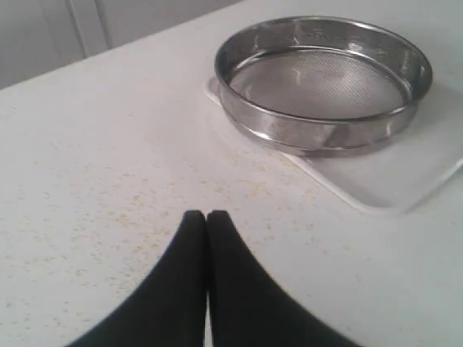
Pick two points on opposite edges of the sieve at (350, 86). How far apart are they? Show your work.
Physical span ≈ 18.1 cm
Endpoints: (219, 86), (429, 86)
Apparent span = 429 − 219 = 210 px
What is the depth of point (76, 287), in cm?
30.0
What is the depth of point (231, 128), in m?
0.416
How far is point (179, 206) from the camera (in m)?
0.347
